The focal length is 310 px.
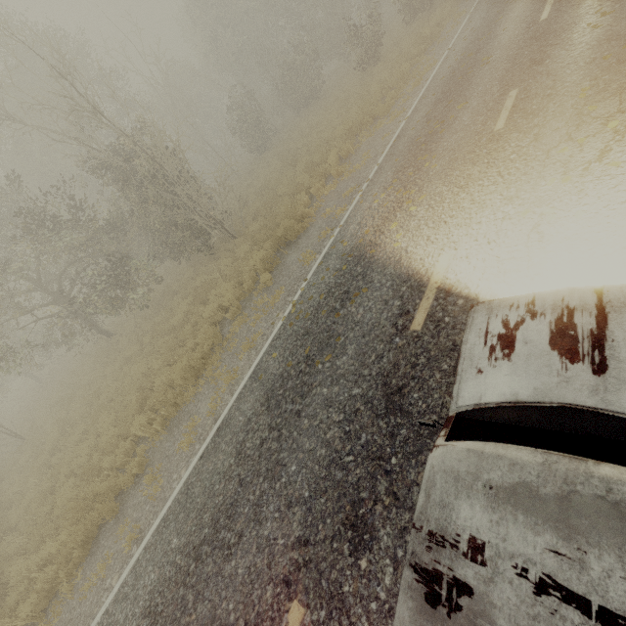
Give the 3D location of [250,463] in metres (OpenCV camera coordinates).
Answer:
(-1.00, 2.42, 5.04)

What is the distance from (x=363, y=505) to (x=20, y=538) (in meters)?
11.2

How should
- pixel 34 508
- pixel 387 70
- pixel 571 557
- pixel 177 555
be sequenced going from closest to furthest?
pixel 571 557 < pixel 177 555 < pixel 34 508 < pixel 387 70

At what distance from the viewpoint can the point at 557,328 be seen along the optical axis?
2453mm

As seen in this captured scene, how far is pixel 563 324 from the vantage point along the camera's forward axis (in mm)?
2441

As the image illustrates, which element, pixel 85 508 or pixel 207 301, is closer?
pixel 85 508

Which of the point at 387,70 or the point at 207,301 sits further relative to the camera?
the point at 387,70

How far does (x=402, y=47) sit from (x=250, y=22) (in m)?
16.5

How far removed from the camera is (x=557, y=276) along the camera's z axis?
3.74 m

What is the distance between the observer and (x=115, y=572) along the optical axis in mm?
5816

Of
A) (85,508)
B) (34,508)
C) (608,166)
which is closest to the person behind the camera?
(608,166)

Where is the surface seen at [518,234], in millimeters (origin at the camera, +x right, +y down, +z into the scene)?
(2937, -1123, 4465)

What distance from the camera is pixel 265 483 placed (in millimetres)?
4559

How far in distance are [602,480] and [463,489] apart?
628 millimetres

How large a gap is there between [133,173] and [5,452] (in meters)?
15.4

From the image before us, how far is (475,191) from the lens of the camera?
5.64 meters

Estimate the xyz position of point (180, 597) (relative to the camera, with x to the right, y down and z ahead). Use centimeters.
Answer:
(-182, 390, 430)

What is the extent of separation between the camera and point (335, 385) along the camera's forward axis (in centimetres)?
487

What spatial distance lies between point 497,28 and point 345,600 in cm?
1491

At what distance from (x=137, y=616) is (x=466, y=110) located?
1200cm

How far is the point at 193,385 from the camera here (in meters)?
8.59

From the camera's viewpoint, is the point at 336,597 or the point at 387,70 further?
the point at 387,70

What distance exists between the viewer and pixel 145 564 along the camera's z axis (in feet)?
17.1
